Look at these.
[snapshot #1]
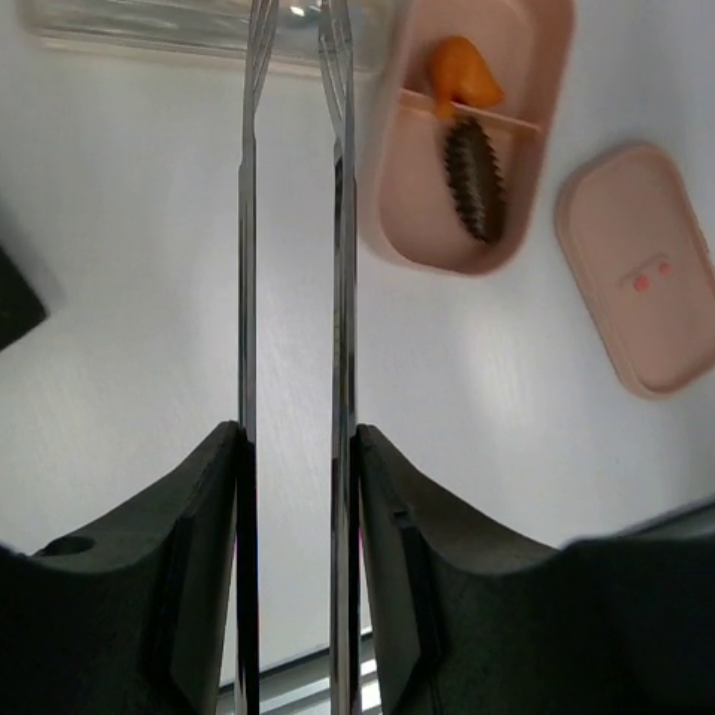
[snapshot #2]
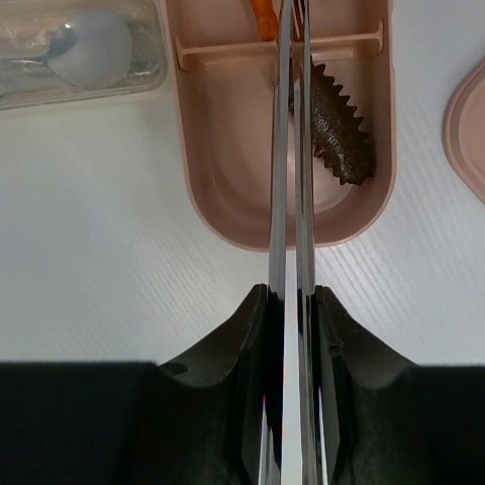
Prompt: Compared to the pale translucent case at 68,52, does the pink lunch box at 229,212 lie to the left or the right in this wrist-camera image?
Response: Right.

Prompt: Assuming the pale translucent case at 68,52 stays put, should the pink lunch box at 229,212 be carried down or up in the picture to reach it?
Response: Up.

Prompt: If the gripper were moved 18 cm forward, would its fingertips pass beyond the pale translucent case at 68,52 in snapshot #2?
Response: Yes.

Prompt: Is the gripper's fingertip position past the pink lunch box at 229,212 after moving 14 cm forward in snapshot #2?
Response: Yes.

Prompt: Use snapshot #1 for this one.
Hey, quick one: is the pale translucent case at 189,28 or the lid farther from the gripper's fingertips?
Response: The lid.

